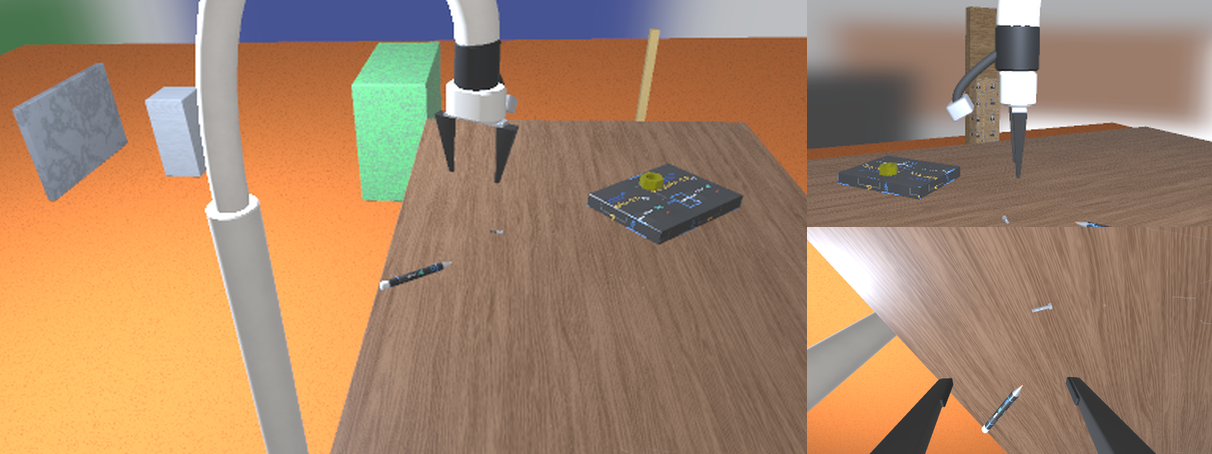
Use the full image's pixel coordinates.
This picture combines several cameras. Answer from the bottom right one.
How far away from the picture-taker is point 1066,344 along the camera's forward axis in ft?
0.68

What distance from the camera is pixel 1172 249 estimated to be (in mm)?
157

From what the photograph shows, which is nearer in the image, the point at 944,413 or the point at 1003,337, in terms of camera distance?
the point at 1003,337

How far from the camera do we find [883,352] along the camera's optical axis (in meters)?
1.30

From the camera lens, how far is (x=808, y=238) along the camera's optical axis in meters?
0.15

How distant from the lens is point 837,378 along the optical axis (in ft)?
1.11

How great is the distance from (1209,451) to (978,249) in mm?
554

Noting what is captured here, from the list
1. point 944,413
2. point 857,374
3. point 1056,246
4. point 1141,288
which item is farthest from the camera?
point 944,413

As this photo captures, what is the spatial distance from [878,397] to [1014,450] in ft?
5.68

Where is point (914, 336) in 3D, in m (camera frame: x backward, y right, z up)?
(-0.199, -0.111, 0.004)

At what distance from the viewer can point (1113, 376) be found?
9.26 inches

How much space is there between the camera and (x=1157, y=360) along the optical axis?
0.22 m

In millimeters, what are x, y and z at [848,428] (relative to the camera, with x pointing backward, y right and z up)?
(-1774, -1673, -924)

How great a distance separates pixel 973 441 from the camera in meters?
1.92

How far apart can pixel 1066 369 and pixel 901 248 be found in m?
0.22

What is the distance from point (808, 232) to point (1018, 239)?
18.1cm

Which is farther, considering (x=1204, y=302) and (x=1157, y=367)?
(x=1157, y=367)
